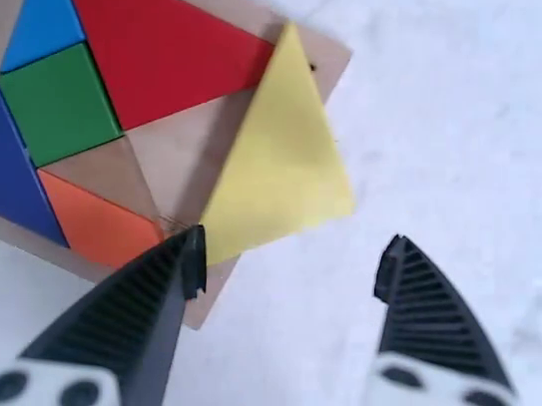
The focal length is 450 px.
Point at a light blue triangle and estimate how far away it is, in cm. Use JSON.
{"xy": [44, 17], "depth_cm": 15.3}
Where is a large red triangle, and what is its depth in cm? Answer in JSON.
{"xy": [152, 38], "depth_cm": 15.3}
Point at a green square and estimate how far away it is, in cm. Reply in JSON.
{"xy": [59, 106], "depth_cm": 16.2}
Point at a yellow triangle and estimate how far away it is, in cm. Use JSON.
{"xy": [277, 161], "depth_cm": 15.9}
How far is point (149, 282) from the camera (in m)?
0.10
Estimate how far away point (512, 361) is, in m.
0.18
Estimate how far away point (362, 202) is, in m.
0.17
